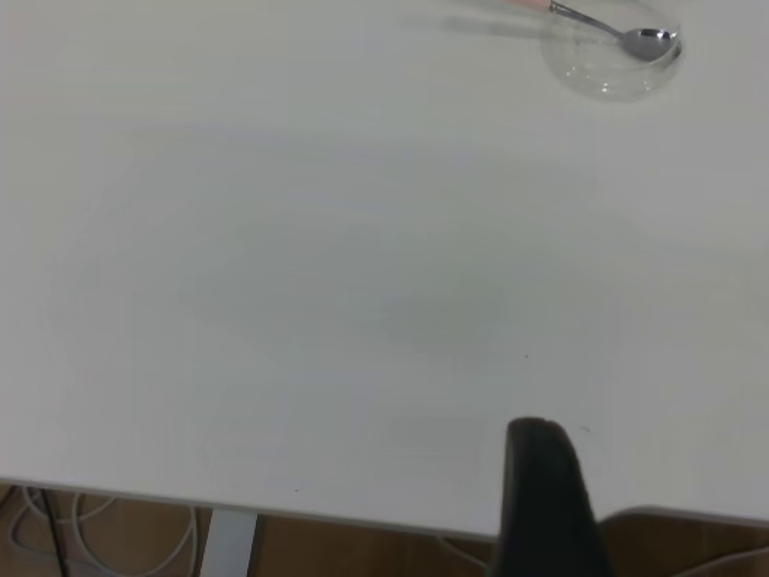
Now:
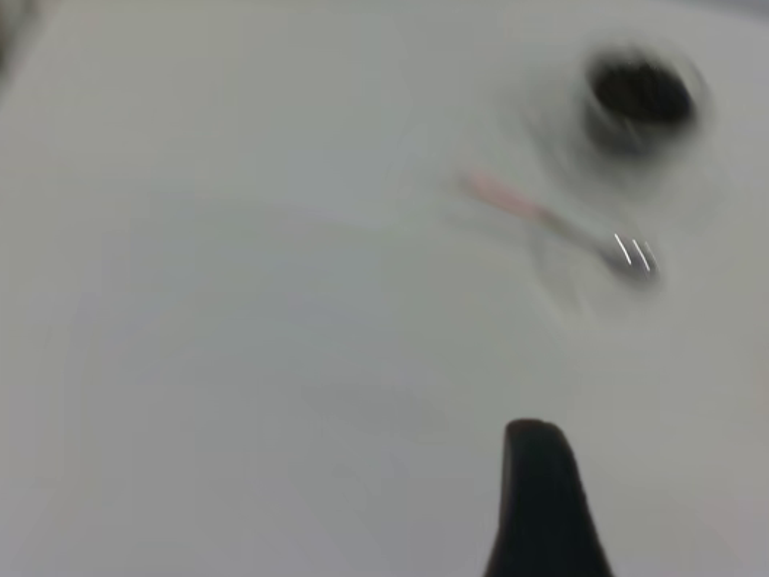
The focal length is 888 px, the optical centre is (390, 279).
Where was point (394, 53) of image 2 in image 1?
out of view
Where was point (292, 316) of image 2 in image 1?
[305, 139]
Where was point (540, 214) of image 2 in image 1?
[548, 5]
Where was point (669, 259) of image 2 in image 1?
[690, 33]
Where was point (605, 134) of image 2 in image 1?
out of view
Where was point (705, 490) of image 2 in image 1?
[748, 256]
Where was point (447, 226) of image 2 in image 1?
[452, 29]
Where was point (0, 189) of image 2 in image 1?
out of view
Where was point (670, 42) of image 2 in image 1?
out of view
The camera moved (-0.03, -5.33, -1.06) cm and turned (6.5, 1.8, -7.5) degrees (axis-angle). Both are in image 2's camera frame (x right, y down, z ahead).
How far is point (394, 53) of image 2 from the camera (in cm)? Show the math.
In image 1: out of view, so can't triangulate
Depth by eye ≈ 68.0 cm
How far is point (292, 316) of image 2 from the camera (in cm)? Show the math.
In image 1: (305, 139)
Lens distortion: small
Without the rotation = (305, 139) rotated by (-6.5, -1.8, 7.5) degrees = (290, 229)
Shift in y = 229 − 316 = -87 px
Pixels from centre = 229 − 279 = -50 px
Depth = (focal length × move down − pixels from centre × move ahead) ÷ shift = (888 × (-5.33) − (-50) × (-1.06)) ÷ (-87) = (-4733.04 − 53) ÷ (-87) = -4786.04 ÷ (-87) = 55.0 cm
